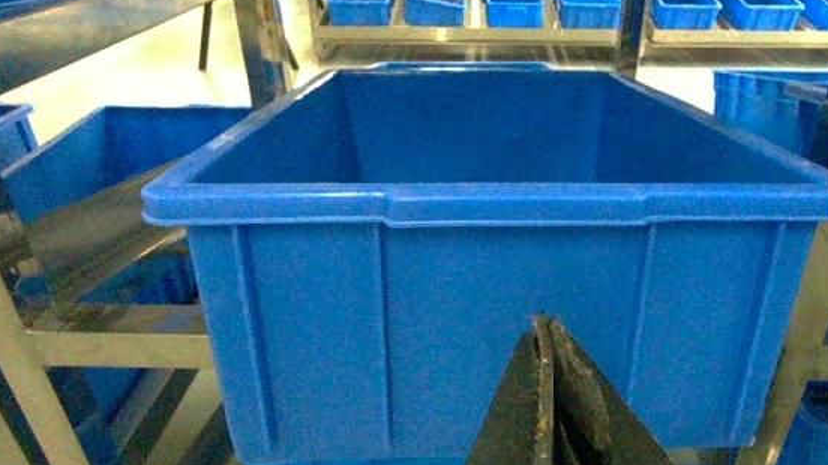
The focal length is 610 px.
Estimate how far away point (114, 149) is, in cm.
125.0
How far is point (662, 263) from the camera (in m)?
0.309
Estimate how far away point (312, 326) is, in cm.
31.2
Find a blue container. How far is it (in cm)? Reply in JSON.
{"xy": [492, 201], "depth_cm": 27.9}
